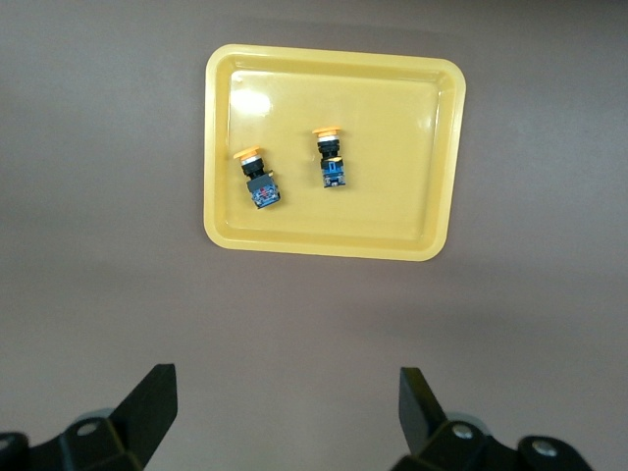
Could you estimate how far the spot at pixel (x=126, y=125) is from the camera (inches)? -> 21
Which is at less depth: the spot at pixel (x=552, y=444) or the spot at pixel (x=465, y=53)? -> spot at pixel (x=552, y=444)
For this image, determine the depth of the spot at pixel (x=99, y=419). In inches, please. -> 4
